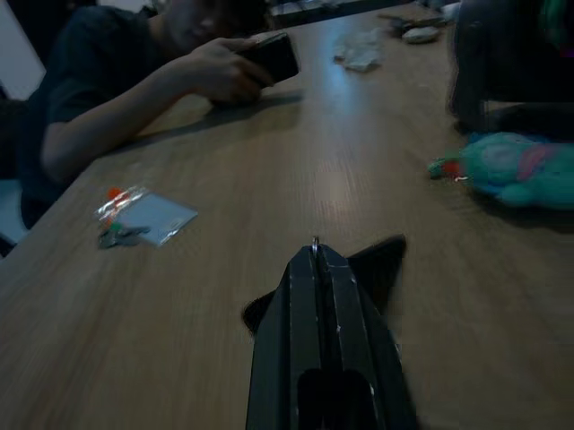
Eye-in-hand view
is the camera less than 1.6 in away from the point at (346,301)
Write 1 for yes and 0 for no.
0
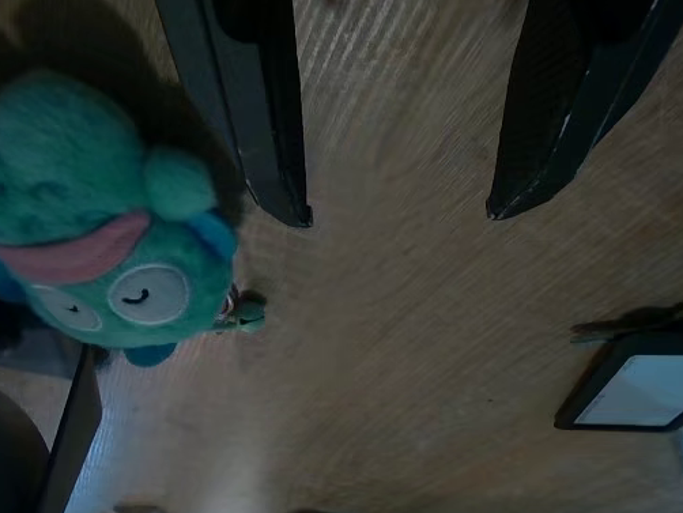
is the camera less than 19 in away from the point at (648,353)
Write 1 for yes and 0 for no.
1
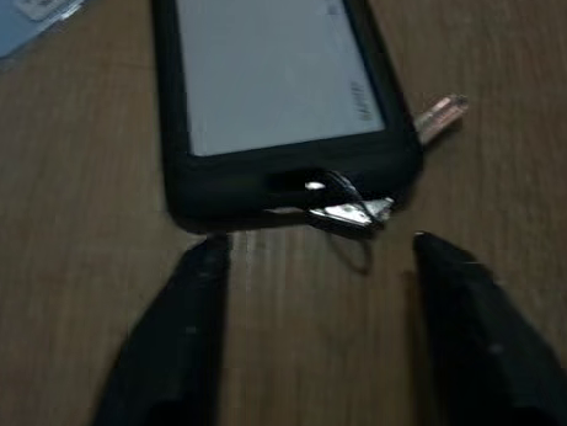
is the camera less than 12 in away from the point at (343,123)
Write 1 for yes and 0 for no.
1
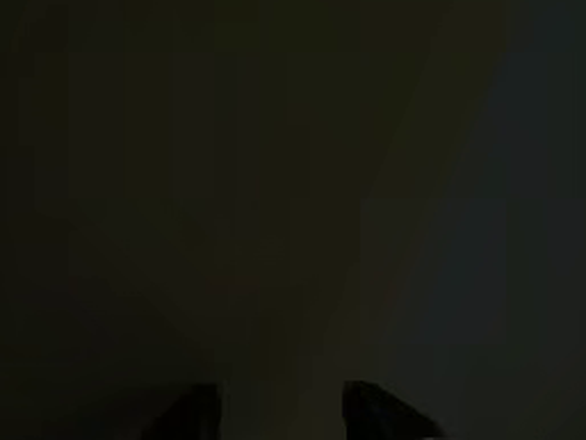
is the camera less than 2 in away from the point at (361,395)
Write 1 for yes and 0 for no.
0
